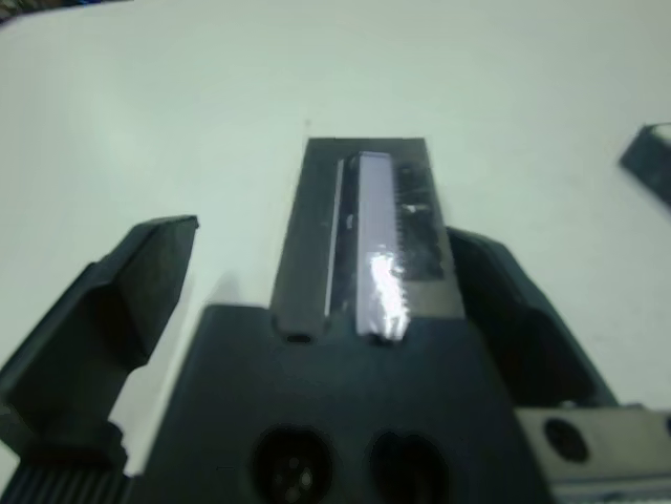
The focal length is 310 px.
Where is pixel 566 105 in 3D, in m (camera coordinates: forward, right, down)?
(0.160, 0.131, -0.078)

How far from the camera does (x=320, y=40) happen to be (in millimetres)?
231

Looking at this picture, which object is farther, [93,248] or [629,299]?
[93,248]

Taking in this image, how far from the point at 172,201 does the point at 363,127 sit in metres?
0.10

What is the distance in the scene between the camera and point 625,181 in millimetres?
125

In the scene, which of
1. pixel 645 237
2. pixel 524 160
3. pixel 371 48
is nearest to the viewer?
pixel 645 237

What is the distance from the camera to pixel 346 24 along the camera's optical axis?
248 millimetres

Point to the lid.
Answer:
(363,225)

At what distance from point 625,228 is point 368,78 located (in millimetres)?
150

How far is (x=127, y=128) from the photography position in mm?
170

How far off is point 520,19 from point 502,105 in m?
0.14

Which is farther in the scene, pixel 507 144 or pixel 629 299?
pixel 507 144

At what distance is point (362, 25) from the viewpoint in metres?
0.24

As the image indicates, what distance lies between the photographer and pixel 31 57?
25.4cm

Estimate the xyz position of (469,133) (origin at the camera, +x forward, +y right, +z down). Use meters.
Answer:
(0.150, 0.074, -0.058)

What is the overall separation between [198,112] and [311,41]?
0.12 metres

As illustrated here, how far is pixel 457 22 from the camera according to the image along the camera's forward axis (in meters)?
0.24

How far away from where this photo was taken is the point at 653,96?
0.537 ft
